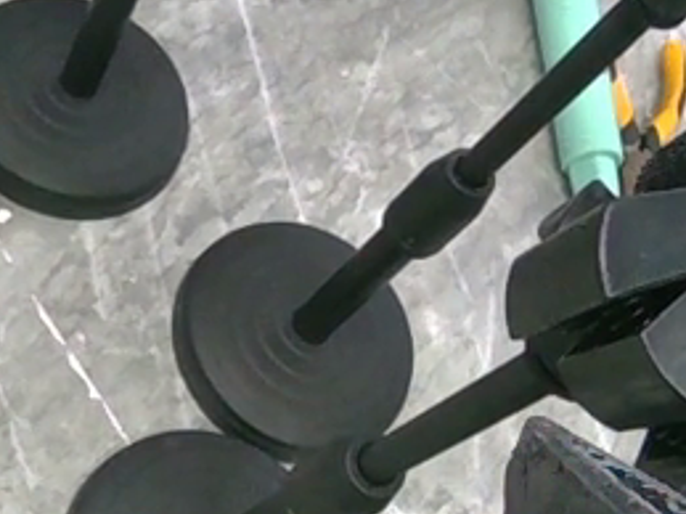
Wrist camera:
Input: Which of these is closer to the viewer: the spot at (589, 75) or the spot at (499, 337)?
Output: spot at (589, 75)
Input: How far away from the viewer does the spot at (242, 78) sit (mm)? Leave out the unit.
Output: 559
Input: Which is nearest the camera out of the spot at (637, 27) and the spot at (462, 64)?
Output: spot at (637, 27)
Input: Say the depth of the spot at (459, 348). In mm, please. Leave out the unit.
Output: 545
